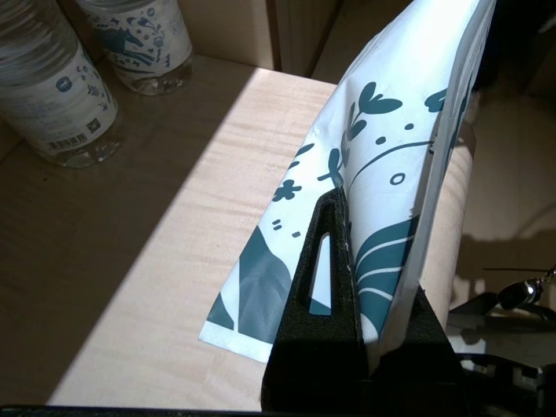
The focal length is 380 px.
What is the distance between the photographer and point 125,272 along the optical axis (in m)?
0.261

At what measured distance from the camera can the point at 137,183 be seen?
0.300m

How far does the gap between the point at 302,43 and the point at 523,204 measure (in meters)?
0.898

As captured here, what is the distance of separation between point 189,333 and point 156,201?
0.105 metres

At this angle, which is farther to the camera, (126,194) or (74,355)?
(126,194)

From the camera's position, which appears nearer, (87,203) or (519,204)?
(87,203)

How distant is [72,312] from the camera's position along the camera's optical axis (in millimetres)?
250

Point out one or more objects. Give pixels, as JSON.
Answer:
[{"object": "bag", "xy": [394, 116]}]

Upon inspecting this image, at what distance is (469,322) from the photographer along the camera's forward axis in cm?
71.7

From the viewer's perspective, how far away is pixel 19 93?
24.4 cm

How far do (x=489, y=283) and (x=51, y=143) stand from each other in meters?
1.079

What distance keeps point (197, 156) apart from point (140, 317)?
130 millimetres

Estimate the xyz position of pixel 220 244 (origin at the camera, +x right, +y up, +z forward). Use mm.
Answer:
(-39, -25, 265)

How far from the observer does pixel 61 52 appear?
0.247m

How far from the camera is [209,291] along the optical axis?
248 mm

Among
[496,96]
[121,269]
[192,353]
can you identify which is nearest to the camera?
[192,353]

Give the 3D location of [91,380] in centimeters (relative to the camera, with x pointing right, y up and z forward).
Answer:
(-10.8, -10.0, 22.7)

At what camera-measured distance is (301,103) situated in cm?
33.0
